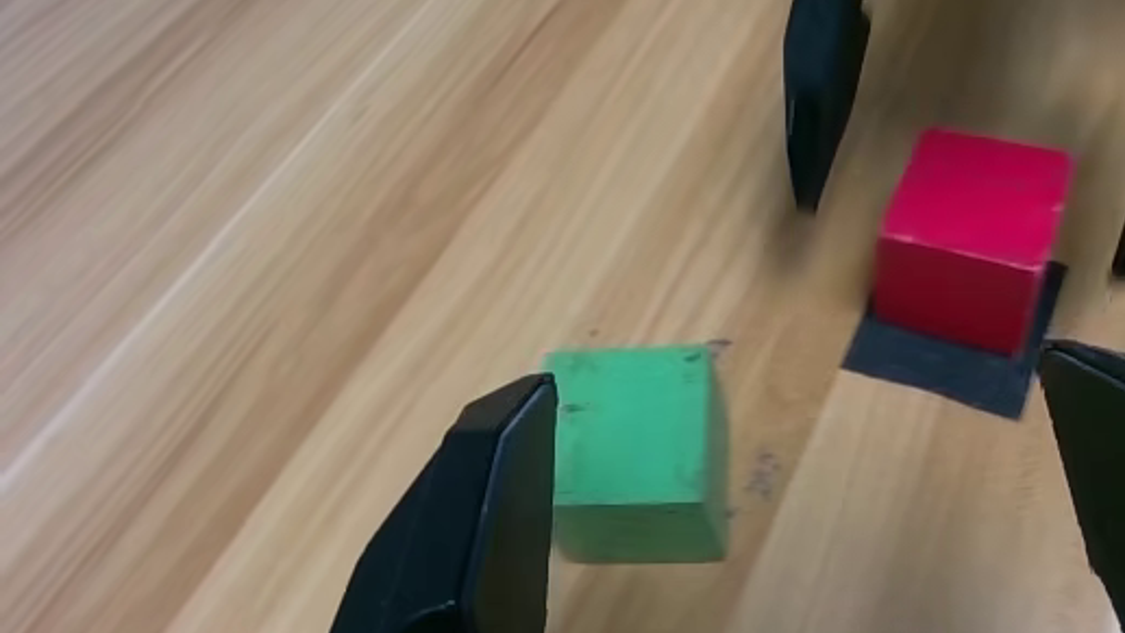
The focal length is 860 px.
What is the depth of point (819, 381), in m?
0.237
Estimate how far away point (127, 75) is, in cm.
35.5
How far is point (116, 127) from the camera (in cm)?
33.8
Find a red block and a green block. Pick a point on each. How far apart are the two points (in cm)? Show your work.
Red block: at (971, 222), depth ≈ 21.3 cm
Green block: at (643, 423), depth ≈ 19.7 cm
Offset in the image plane ≈ 9.4 cm
Depth offset = 21.3 - 19.7 = 1.6 cm
Distance = √(offset in the image plane² + depth offset²) = √(9.4² + 1.6²) = 9.5 cm
